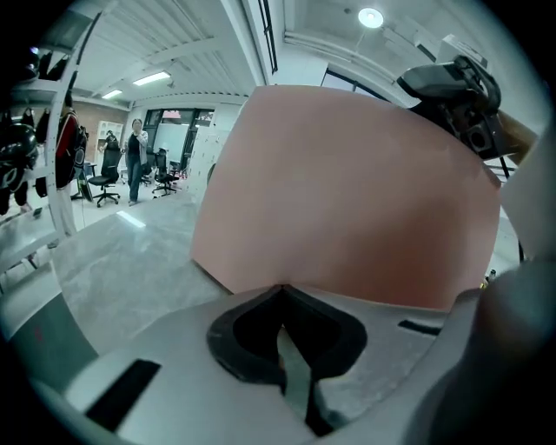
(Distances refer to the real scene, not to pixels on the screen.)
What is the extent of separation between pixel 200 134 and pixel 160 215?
347.9 centimetres

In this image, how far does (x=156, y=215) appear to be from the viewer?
21.9 centimetres

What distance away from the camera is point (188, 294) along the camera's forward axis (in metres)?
0.12

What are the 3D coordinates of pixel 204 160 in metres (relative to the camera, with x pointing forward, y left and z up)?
(2.725, 1.778, 1.429)

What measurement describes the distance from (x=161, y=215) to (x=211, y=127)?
346.7 centimetres

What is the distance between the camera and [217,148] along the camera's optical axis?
263.9cm

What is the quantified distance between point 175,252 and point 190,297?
0.08 m

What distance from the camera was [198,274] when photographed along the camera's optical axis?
0.15 metres

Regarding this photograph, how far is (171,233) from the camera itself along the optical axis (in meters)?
0.20

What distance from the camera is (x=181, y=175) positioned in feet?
10.36

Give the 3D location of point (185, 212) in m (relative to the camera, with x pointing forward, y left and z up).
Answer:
(0.282, 0.230, 0.019)

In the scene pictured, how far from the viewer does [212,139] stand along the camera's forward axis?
2.57 meters

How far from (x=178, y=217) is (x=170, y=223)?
0.111 feet

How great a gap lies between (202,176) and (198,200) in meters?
3.09

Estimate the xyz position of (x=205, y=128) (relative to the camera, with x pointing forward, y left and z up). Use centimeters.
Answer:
(248.2, 174.1, 217.6)

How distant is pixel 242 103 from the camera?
257.5 centimetres

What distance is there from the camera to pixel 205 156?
2701mm
